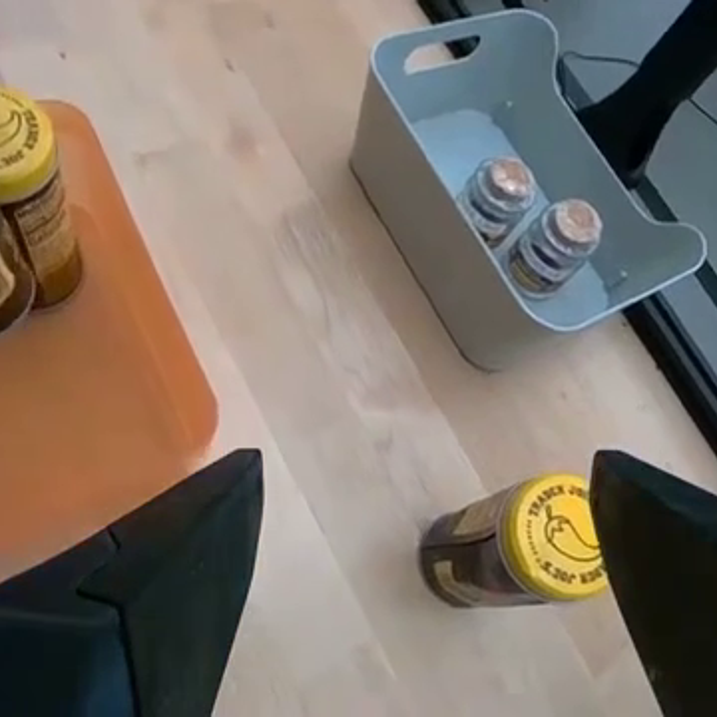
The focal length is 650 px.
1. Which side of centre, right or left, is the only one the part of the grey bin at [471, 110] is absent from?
Left.
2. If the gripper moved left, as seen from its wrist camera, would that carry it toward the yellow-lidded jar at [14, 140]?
Yes.
